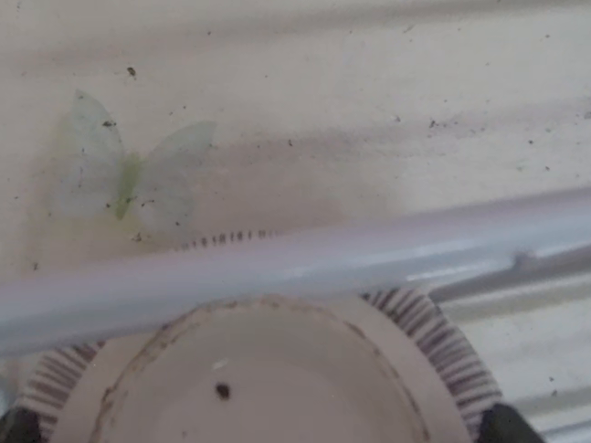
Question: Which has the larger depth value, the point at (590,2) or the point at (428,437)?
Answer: The point at (590,2).

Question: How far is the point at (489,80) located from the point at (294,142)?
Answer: About 6.1 cm.

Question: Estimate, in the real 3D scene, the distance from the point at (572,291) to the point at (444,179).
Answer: About 4.5 cm.

